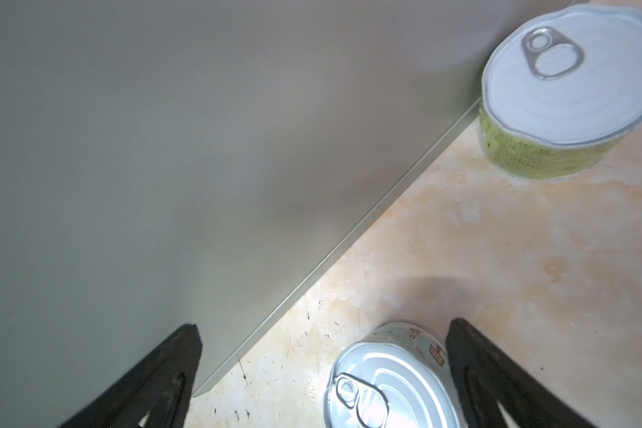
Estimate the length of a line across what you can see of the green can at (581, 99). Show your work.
Actual size ≈ 7.7 cm
Edges: (520, 26), (617, 142)
Apparent size = √((617 − 520)² + (142 − 26)²) = 151 px
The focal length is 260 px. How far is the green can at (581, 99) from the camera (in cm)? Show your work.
Depth = focal length × actual size / apparent size = 260 × 7.7 / 151 = 13.3 cm
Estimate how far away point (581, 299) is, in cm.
15.3
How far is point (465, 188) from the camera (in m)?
0.197
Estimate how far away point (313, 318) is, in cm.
23.4
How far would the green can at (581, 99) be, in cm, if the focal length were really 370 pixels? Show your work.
Depth = focal length × actual size / apparent size = 370 × 7.7 / 151 = 18.9 cm
